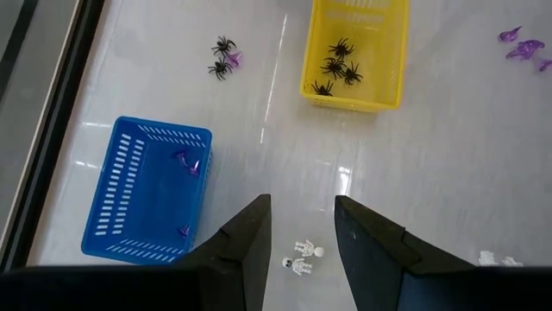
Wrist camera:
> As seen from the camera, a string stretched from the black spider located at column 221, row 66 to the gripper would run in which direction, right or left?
Right
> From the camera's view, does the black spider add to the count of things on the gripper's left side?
Yes
